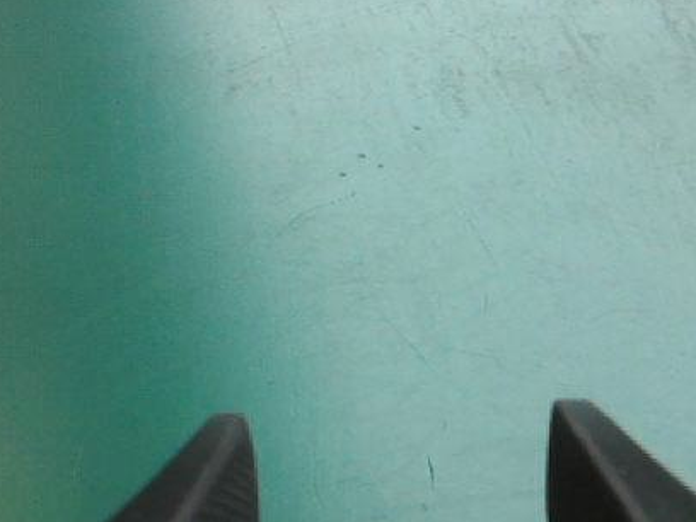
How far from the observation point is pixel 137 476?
0.282 m

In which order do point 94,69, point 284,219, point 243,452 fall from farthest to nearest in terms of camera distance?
1. point 94,69
2. point 284,219
3. point 243,452

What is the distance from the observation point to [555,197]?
1.122 ft

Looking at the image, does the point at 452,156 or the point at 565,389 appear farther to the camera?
the point at 452,156

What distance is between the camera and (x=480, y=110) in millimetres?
379

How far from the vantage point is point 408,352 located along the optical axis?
0.302 metres

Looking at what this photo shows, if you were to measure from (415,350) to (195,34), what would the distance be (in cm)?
22.1

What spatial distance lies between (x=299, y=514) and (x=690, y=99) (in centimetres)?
24.8

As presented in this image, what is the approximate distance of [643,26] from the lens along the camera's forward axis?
407 millimetres

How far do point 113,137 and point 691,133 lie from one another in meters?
0.255

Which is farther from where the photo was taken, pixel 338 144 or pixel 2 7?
pixel 2 7

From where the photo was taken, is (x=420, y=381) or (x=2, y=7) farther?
(x=2, y=7)

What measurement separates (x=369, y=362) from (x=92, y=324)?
4.15 inches

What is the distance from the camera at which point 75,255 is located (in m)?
0.345

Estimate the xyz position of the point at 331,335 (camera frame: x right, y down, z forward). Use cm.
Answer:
(-0.6, 2.7, 31.0)

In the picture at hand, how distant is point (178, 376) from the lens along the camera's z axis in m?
0.305

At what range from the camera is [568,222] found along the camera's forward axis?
0.332 meters

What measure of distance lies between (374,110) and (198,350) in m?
0.142

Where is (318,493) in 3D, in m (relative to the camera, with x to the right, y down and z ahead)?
(-0.009, 0.074, 0.272)

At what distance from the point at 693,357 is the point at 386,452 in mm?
112

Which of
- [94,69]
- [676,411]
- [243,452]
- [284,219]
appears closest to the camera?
[243,452]

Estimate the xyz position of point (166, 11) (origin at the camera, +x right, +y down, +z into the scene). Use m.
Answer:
(-0.095, -0.131, 0.447)

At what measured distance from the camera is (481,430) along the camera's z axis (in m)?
0.280
